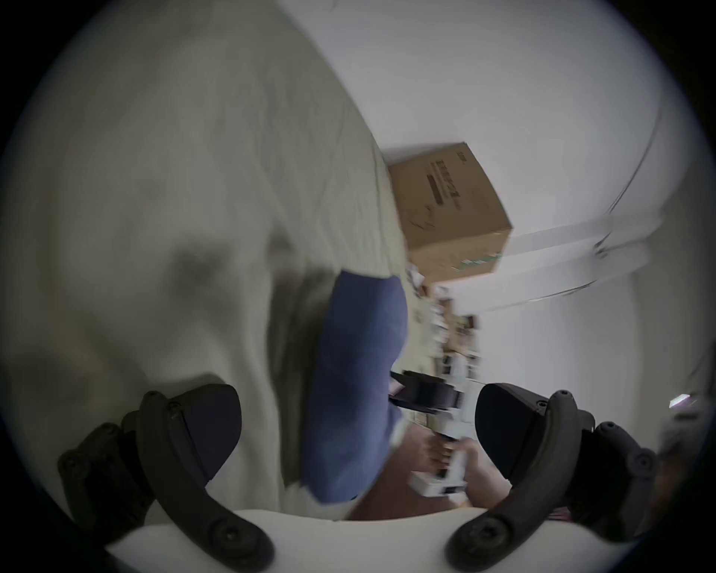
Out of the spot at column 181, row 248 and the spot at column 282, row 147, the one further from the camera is the spot at column 282, row 147.
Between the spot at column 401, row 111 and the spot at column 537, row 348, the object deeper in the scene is the spot at column 537, row 348.
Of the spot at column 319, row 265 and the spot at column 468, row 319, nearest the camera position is the spot at column 319, row 265.
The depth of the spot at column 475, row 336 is 2.731 m.
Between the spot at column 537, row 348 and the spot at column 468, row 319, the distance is 1.216 m.
